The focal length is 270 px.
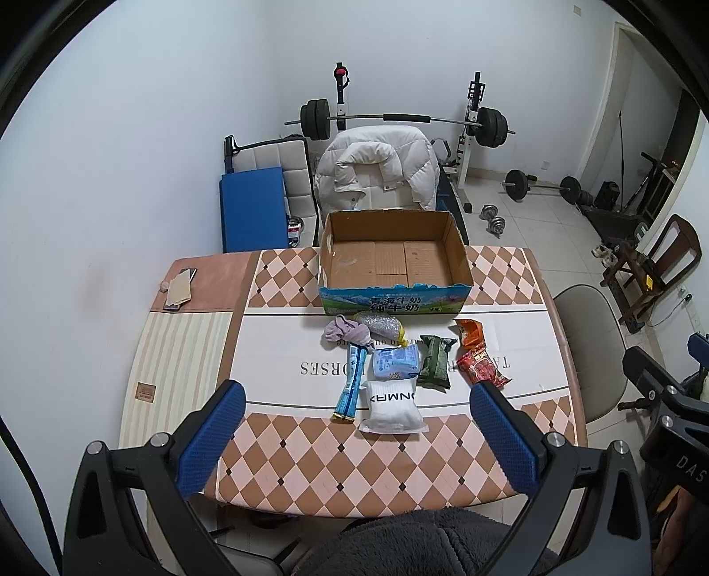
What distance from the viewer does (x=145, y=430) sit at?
47.4 cm

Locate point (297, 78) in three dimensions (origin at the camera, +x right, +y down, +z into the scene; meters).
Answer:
(-0.459, -1.714, 1.542)

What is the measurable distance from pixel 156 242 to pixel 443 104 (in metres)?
2.199

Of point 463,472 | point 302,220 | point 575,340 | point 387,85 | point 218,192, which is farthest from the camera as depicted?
point 387,85

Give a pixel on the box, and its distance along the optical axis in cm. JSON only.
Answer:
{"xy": [395, 262], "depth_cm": 73.1}

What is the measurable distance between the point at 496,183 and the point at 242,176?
2.288 meters

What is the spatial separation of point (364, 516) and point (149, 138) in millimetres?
1141

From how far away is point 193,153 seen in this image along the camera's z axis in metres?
0.811

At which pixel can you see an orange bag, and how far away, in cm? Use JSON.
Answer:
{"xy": [471, 332], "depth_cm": 57.6}

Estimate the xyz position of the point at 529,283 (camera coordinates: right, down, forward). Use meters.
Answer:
(0.507, -0.051, 0.686)

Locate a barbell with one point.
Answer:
[403, 120]

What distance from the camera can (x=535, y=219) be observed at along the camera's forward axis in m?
1.944

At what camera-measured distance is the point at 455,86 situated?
1.560 m

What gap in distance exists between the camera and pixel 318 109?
4.910ft

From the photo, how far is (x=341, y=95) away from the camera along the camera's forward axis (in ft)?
4.960

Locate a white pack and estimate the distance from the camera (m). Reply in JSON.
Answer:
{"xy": [393, 406], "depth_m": 0.474}

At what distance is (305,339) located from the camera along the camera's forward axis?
0.621m

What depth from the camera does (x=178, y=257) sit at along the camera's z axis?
81.9 centimetres

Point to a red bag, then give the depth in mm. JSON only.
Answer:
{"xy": [482, 368], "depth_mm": 526}

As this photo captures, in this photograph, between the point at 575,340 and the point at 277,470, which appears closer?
the point at 277,470

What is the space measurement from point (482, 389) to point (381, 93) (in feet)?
7.517

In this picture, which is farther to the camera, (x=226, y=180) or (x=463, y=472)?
(x=226, y=180)

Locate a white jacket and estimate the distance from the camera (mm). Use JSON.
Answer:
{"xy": [377, 173], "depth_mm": 1180}
